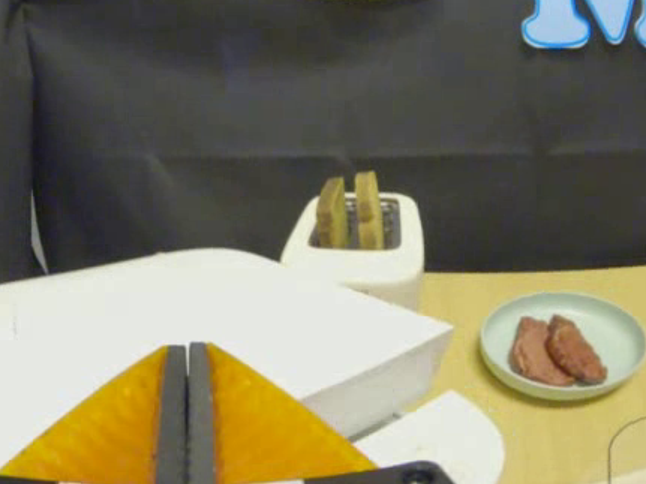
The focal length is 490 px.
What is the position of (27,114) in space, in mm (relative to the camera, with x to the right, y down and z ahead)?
(-636, -300, 858)

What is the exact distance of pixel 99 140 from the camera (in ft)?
2.763

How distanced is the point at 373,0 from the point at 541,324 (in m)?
0.593

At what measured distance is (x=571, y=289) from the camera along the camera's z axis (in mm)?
688

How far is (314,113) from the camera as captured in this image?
0.767 m

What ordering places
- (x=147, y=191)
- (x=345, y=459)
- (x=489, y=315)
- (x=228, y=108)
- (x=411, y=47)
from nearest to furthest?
(x=345, y=459)
(x=489, y=315)
(x=411, y=47)
(x=228, y=108)
(x=147, y=191)

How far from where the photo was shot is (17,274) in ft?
2.994

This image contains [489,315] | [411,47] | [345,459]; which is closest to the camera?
[345,459]

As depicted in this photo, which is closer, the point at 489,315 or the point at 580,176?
the point at 489,315

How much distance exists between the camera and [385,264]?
443 millimetres

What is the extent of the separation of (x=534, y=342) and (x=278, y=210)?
511mm

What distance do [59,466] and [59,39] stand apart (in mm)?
993

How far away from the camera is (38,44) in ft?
2.589

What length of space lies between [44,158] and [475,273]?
901mm

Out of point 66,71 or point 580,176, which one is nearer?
point 580,176

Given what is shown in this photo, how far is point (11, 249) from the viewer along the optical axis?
0.885m

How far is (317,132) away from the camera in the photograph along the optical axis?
0.781m

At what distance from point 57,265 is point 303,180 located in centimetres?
64.9

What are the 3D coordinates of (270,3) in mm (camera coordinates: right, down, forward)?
(-68, -440, 693)

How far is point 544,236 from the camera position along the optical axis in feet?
2.572

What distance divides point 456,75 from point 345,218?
35.6cm

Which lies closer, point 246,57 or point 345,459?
point 345,459

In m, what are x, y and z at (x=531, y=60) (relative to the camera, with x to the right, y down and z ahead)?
(0.354, -0.293, 0.669)
